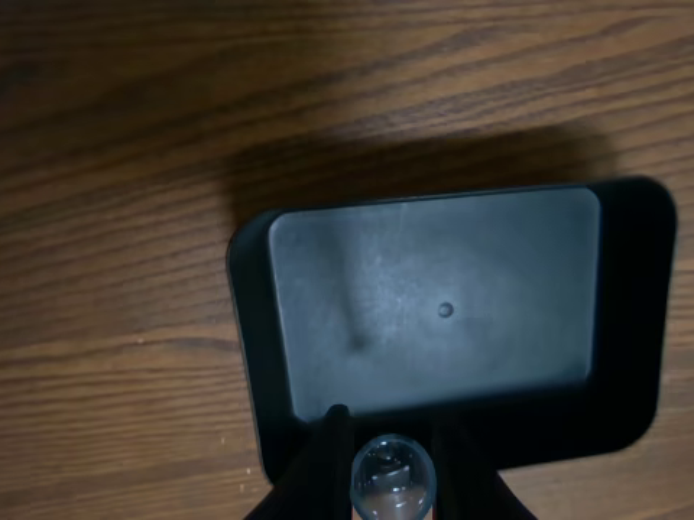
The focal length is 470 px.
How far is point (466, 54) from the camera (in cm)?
20.7
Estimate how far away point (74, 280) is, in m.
0.21
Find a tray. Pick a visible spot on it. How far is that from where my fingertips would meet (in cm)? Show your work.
Where the fingertips would meet: at (391, 434), depth ≈ 9.6 cm
Tray: at (633, 318), depth ≈ 22.3 cm
Forward = object depth - fingertip depth = 22.3 - 9.6 = 12.7 cm
Right of the fingertips ≈ 11.6 cm
Down from the fingertips ≈ -0.8 cm
Distance = sqrt(forward^2 + right^2 + down^2) = sqrt(12.7^2 + 11.6^2 + (-0.8)^2) = 17.2 cm
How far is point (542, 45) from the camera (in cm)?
21.1
